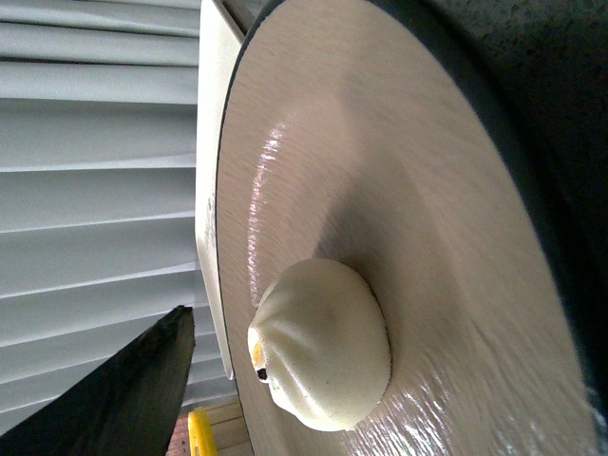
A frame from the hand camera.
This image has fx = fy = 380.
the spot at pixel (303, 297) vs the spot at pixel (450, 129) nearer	the spot at pixel (450, 129)
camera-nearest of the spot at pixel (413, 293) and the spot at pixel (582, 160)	the spot at pixel (582, 160)
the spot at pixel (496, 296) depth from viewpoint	63 mm
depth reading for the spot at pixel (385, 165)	104 mm
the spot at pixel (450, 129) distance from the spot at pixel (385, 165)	43 mm
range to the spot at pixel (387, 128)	88 mm
